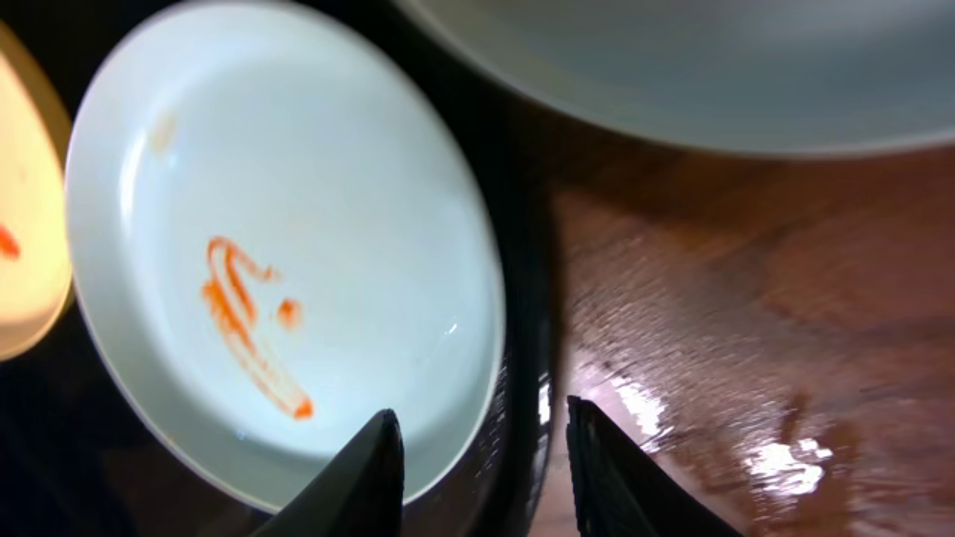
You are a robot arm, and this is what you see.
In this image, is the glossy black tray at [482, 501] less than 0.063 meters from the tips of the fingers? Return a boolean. false
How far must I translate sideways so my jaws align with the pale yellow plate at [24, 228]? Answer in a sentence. The left-right offset of the pale yellow plate with respect to the end effector is 0.212 meters to the left.
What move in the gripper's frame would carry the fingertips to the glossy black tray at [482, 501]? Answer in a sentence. The hand-frame displacement from the fingertips to the glossy black tray at [482, 501] is 0.003 meters to the right, 0.083 meters down and 0.055 meters forward.
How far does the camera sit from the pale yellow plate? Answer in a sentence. The distance from the camera to the pale yellow plate is 0.226 meters.
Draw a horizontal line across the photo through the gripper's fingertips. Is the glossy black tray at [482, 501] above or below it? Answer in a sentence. In the photo, the glossy black tray at [482, 501] is below the gripper's fingertips.
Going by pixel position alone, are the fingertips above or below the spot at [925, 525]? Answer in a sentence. In the image, the fingertips are above the spot at [925, 525].
